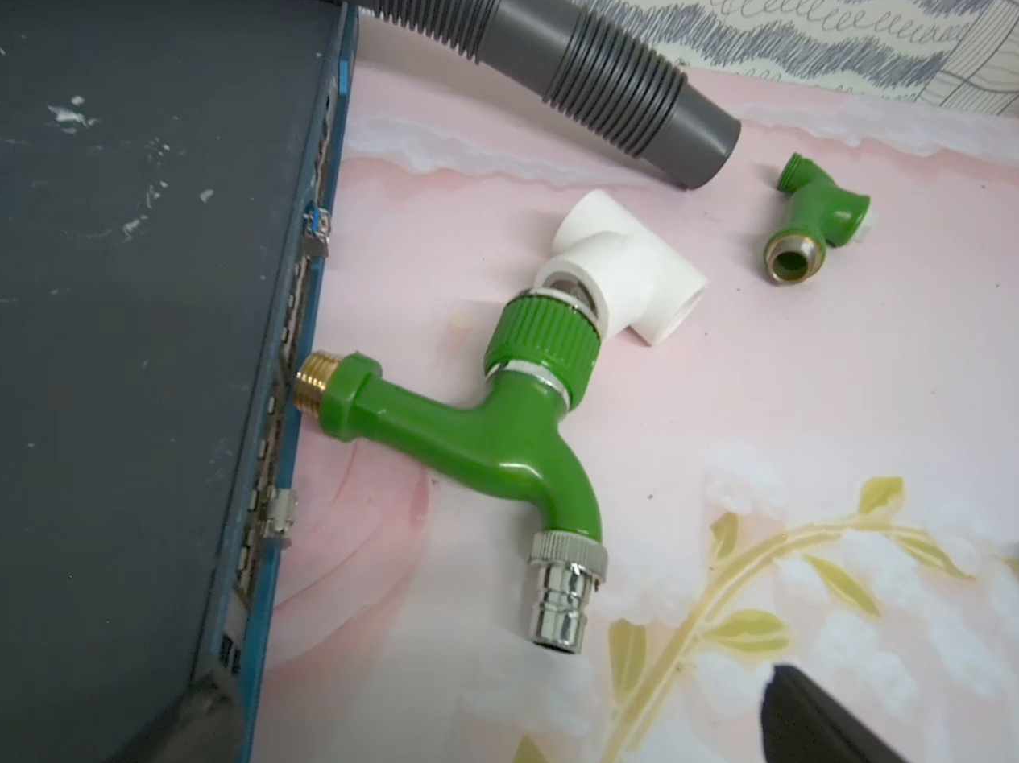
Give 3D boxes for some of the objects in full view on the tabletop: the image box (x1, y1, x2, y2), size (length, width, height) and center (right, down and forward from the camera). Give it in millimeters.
1. green faucet: [294, 289, 607, 653], [112, 83, 37], [-2, 13, 182] mm

